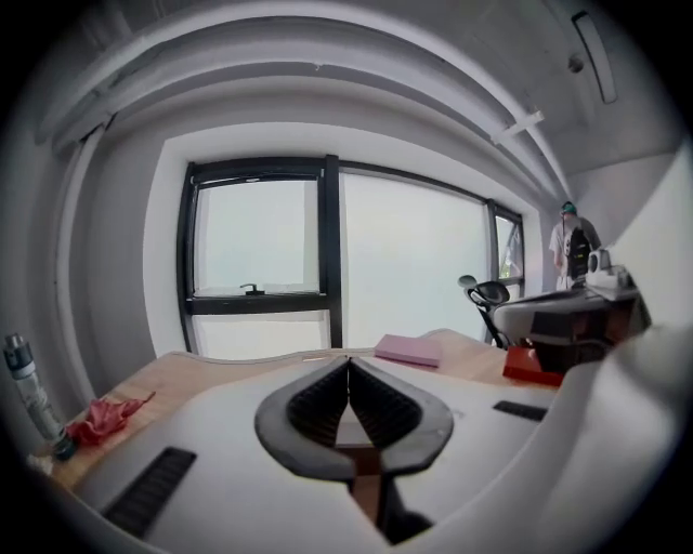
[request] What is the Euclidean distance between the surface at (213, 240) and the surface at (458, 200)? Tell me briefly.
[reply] Estimated: 78.3 inches.
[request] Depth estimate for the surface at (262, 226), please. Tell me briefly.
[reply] Close to 35.2 inches.
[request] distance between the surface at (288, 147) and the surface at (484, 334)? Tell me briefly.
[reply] Roughly 97.7 inches in a straight line.
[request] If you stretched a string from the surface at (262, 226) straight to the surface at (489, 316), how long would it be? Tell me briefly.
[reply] 57.3 inches
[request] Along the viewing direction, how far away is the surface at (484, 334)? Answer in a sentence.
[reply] The camera is 58.2 inches from the surface at (484, 334).
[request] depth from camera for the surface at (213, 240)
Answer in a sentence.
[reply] The camera is 32.4 inches from the surface at (213, 240).
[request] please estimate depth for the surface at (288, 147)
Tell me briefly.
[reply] Depth: 30.5 inches.
